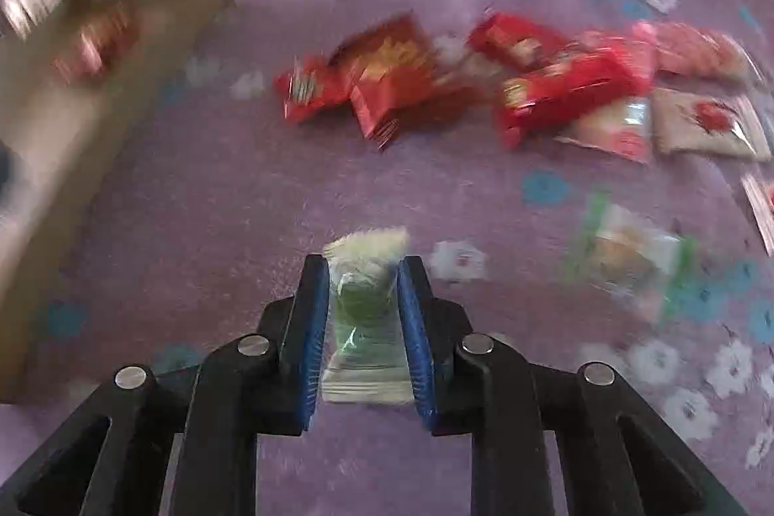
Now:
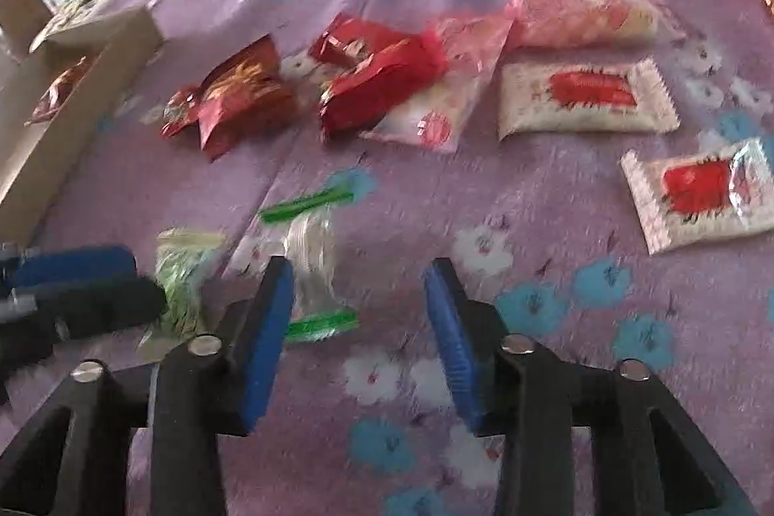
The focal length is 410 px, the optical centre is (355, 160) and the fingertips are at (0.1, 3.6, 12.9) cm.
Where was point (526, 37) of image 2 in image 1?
[663, 63]
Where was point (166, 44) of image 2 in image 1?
[237, 3]
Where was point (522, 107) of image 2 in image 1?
[677, 128]
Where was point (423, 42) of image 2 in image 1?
[615, 59]
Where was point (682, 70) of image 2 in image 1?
[763, 108]
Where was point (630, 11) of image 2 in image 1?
[734, 53]
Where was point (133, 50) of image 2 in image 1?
[206, 5]
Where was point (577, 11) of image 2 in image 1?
[699, 47]
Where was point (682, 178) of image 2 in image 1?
out of view
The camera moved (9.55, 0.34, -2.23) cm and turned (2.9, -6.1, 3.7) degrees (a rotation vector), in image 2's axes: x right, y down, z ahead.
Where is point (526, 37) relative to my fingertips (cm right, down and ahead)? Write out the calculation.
Same point in image 1: (663, 63)
Lens distortion: too large to triangulate
Depth ≈ 17.4 cm
Right of the camera ≈ 8.0 cm
Down from the camera ≈ -5.8 cm
From the fingertips = (right, down, depth) - fingertips = (8.0, -5.8, 17.4) - (0.1, 3.6, 12.9) = (7.9, -9.4, 4.5) cm
Between the fingers? no
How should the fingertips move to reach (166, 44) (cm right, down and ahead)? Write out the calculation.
Same point in image 1: (237, 3)
Lens distortion: too large to triangulate
Depth ≈ 29.8 cm
Right of the camera ≈ -15.4 cm
Down from the camera ≈ -9.4 cm
From the fingertips = (right, down, depth) - fingertips = (-15.4, -9.4, 29.8) - (0.1, 3.6, 12.9) = (-15.5, -13.0, 16.9) cm
Between the fingers? no
